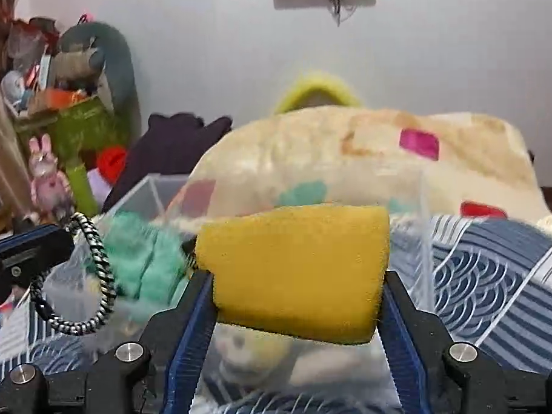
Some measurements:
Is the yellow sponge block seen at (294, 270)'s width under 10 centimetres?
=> yes
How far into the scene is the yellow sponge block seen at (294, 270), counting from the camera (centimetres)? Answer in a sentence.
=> Relative to the camera, the yellow sponge block seen at (294, 270) sits at a depth of 11.0 centimetres.
